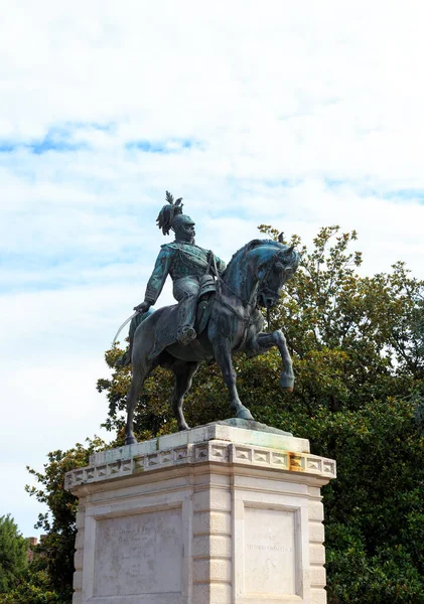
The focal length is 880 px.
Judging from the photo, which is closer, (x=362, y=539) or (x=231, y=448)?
(x=231, y=448)

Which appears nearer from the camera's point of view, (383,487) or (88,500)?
(88,500)

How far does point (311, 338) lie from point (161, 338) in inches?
540

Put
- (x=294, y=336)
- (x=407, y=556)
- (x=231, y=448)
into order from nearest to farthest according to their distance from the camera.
1. (x=231, y=448)
2. (x=407, y=556)
3. (x=294, y=336)

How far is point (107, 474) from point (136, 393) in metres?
1.43

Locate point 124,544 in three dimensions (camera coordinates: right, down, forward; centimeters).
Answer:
(-109, 302, 1095)

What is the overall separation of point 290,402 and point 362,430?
2641 mm

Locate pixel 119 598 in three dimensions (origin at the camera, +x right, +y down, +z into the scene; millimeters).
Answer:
(-1130, 3616, 10703)

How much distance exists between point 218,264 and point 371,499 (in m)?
12.3

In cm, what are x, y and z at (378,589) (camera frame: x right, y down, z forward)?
(366, 633, 1931)

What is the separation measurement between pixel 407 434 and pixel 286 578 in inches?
512

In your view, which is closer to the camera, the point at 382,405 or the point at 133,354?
the point at 133,354

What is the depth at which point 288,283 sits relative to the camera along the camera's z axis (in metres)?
26.8

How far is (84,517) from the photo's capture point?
11758 mm

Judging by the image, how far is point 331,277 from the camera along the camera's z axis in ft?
89.6

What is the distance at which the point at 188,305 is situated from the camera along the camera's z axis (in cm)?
1151

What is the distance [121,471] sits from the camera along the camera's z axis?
36.3 ft

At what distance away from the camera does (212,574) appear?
960cm

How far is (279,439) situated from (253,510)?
3.30 ft

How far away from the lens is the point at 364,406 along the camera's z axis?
957 inches

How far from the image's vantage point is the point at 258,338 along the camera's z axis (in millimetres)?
11453

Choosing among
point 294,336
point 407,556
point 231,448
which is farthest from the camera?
point 294,336

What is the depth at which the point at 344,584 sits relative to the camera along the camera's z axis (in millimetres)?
19484
